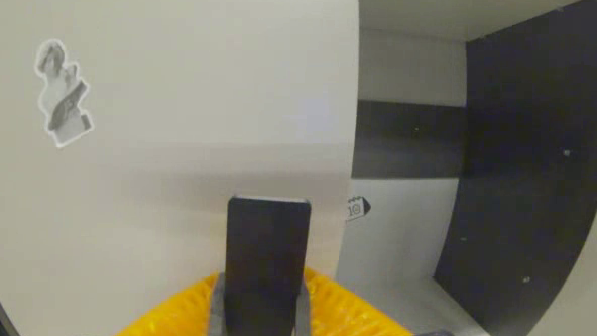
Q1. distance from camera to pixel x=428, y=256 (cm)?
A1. 48.2 centimetres

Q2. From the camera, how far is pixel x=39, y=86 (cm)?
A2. 12.8 centimetres

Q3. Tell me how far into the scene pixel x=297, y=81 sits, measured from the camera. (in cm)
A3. 13.7 centimetres

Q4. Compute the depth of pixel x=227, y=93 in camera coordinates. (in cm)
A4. 13.6 centimetres

